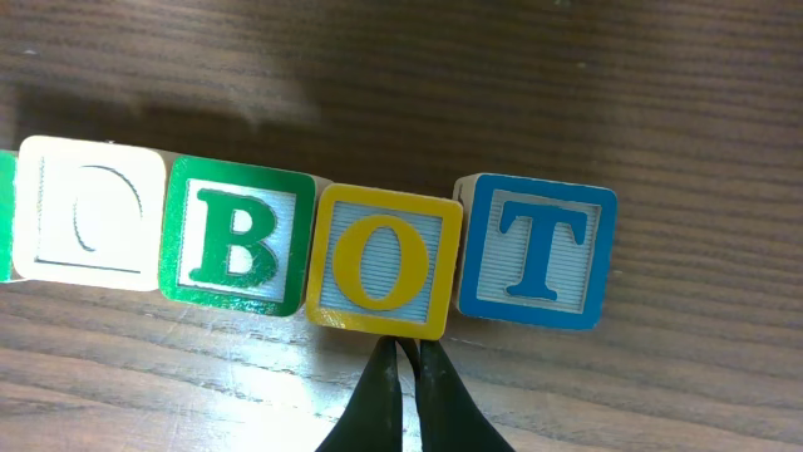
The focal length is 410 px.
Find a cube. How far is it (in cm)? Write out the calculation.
Pixel: (383, 261)
Edge pixels: (313, 251), (453, 272)
Size in pixels = √((453 − 313)² + (272 − 251)²) = 142 px
Real size ≈ 2.9 cm
Depth = focal length × real size ÷ size in pixels = 410 × 2.9 ÷ 142 = 8.4 cm
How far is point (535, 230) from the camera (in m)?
0.08
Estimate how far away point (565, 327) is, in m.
0.09
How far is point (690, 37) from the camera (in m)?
0.11
